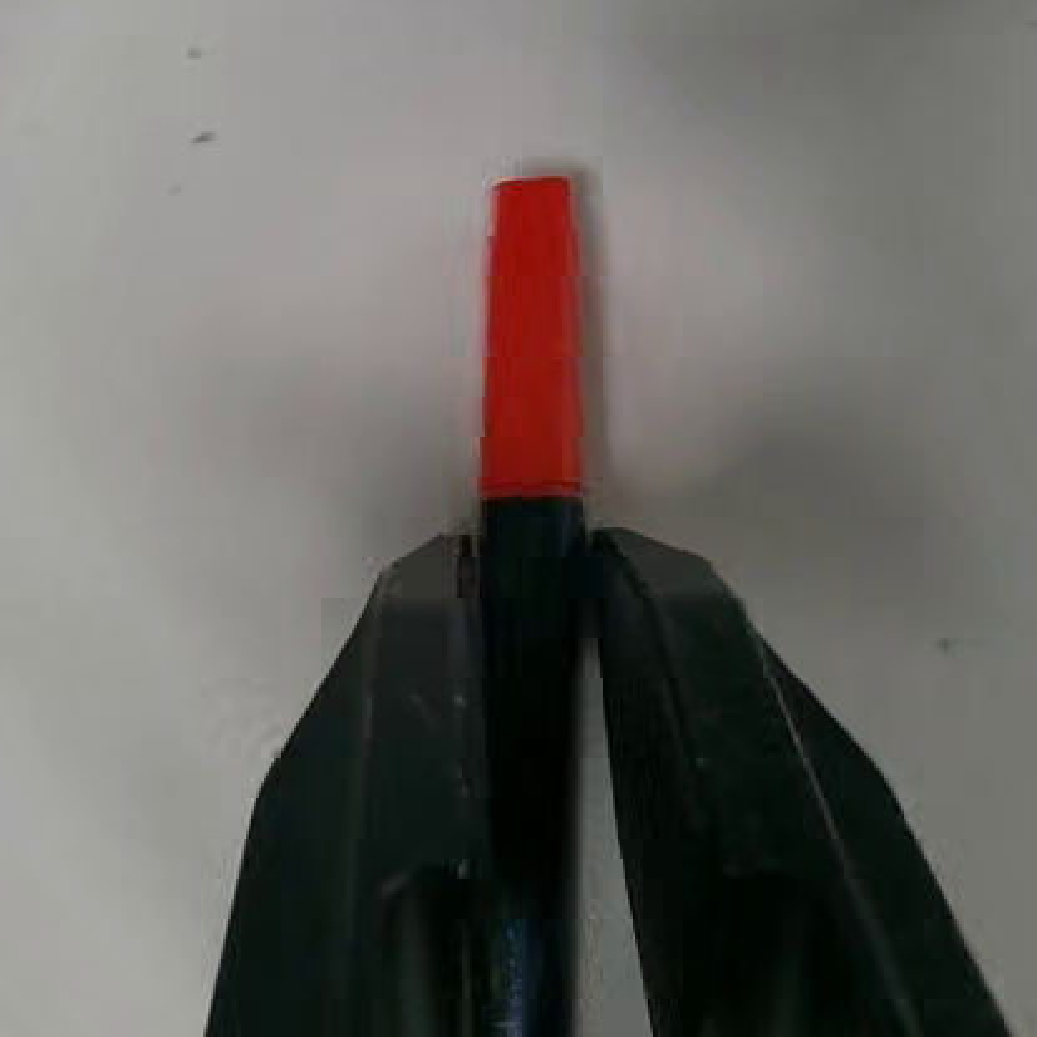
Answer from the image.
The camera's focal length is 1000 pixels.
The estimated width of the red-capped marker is 1.0 centimeters.
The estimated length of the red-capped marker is 3.5 centimeters.
